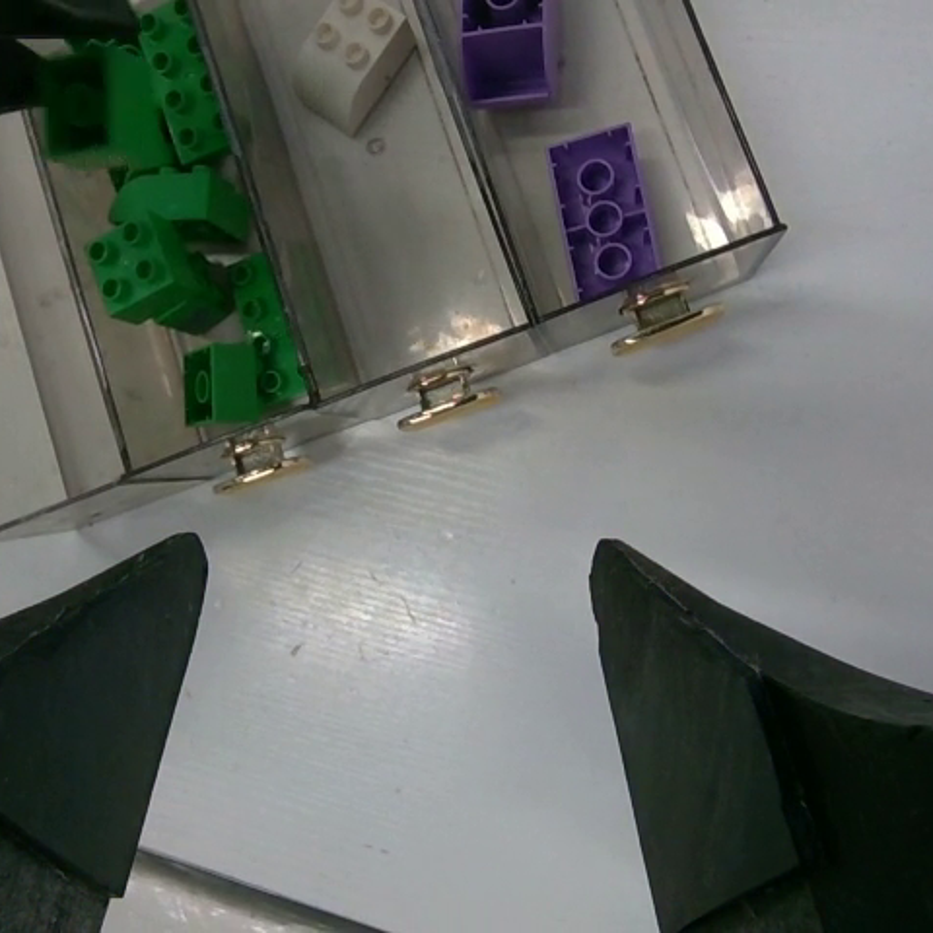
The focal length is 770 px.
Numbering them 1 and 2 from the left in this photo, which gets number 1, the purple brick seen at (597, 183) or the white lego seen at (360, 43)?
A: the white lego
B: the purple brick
A: the white lego

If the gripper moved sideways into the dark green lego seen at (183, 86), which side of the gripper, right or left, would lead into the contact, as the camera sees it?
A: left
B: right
A: left

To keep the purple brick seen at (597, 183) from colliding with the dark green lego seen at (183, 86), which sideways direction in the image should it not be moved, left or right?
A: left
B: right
A: left

